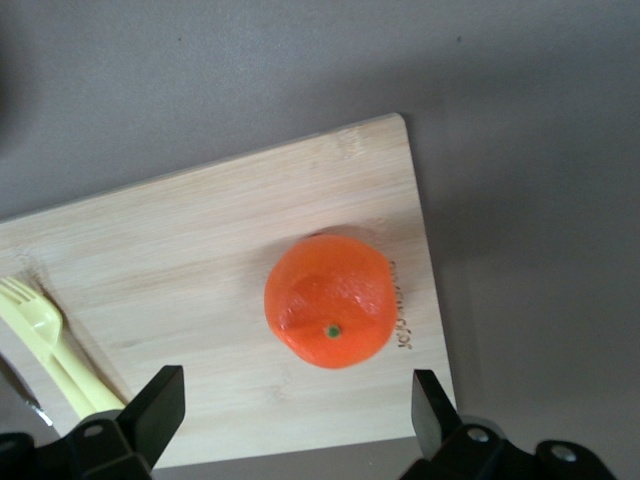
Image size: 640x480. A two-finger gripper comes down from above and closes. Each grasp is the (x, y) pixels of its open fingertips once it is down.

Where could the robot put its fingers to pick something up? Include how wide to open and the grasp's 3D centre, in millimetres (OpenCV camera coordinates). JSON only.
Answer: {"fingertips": [[253, 284], [409, 295]], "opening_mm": 90, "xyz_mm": [5, 26, 224]}

